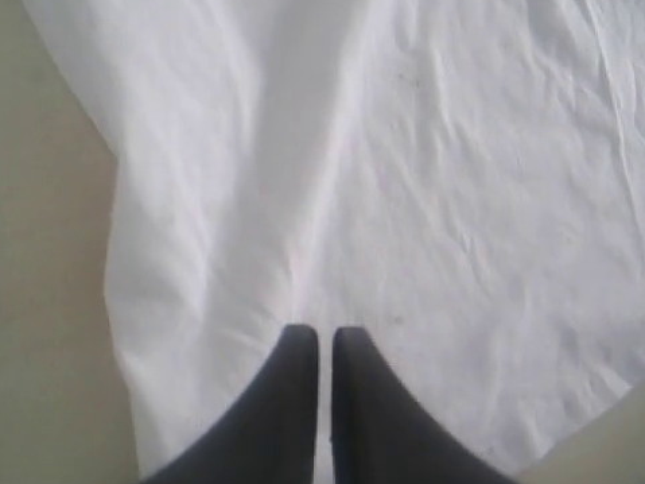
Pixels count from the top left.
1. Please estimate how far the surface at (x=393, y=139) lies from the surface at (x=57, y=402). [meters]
Around 0.171 meters.
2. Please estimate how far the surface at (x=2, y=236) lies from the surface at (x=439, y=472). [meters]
Around 0.189 meters.
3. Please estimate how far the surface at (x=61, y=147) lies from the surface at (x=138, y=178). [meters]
Around 0.027 meters.
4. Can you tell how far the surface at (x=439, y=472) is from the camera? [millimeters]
Around 76 millimeters.
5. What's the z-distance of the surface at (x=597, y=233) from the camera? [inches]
Around 14.2 inches.
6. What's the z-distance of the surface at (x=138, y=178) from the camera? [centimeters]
Around 23.9 centimeters.
